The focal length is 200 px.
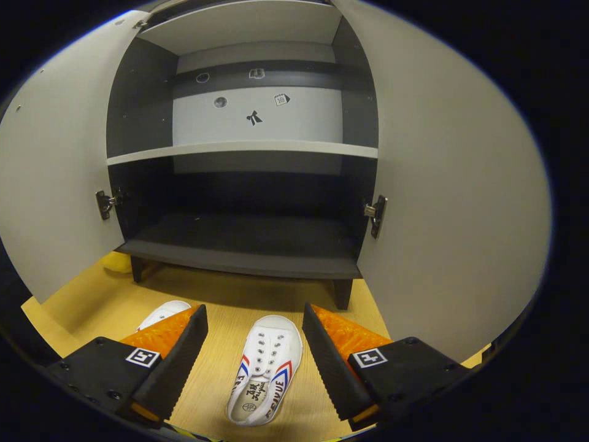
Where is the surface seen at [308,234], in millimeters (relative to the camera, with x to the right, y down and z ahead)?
(28, 30, 396)

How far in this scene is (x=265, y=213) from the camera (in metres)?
0.498

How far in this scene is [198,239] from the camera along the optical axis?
340 mm

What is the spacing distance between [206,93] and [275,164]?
32.3cm

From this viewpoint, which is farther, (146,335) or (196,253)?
(196,253)

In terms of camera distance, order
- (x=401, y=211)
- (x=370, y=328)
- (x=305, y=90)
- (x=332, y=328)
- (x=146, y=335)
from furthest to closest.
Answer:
(x=305, y=90) > (x=370, y=328) > (x=401, y=211) > (x=332, y=328) > (x=146, y=335)

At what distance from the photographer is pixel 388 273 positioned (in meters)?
0.205

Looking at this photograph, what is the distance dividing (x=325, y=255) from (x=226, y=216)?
0.893ft

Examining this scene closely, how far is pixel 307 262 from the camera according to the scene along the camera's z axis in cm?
30.0

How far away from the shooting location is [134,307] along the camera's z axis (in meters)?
0.258

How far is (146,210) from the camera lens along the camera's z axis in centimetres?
36.7

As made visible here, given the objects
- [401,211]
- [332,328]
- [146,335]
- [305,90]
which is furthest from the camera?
[305,90]

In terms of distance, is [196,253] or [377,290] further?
[196,253]

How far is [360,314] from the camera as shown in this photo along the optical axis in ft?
1.087

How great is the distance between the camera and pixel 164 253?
0.905ft

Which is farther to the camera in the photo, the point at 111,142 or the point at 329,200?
the point at 329,200

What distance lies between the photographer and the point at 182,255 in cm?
28.3

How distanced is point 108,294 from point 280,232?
1.433 ft

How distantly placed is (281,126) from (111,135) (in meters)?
0.412

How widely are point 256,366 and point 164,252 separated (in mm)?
257

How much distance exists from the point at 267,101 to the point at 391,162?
1.320 feet

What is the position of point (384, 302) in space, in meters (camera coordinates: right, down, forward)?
(0.112, 0.105, 0.196)

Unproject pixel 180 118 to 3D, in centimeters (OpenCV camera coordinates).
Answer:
(-31.5, -35.0, 43.1)
